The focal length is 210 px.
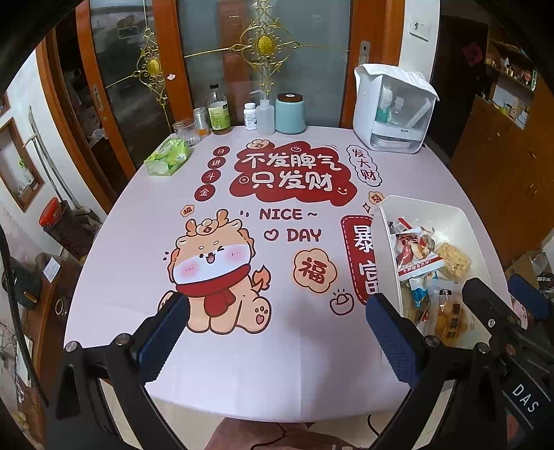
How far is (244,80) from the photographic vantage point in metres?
0.646

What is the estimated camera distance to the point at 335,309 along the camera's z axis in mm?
342

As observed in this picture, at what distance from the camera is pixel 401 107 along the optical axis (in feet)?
1.706

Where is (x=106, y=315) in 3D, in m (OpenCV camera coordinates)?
(-0.358, 0.171, 0.321)

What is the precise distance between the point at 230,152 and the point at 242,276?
43.9 cm

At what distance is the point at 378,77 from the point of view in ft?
1.460

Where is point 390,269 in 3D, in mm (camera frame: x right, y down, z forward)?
(186, 55, 307)

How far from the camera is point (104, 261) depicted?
400 millimetres

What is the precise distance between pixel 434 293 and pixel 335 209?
0.975 feet

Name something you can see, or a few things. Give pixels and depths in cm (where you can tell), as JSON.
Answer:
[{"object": "green wipes pack", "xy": [168, 161], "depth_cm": 57.6}, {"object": "printed pink cloth", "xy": [277, 363], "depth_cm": 28.9}, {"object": "white dispenser box", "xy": [395, 111], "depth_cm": 53.8}, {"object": "red-and-white packet", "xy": [416, 256], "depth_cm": 30.3}, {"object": "glass", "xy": [187, 132]}, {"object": "teal canister", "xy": [290, 113], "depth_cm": 64.4}]

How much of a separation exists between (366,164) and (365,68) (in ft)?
1.050

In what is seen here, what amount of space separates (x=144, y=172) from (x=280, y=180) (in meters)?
0.474

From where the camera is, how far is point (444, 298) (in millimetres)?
233

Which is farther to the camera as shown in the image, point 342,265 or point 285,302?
point 342,265

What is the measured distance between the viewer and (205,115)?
0.672 meters

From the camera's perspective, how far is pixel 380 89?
0.469 meters

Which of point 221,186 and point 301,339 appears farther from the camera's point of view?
point 221,186

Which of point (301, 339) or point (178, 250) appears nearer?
point (301, 339)
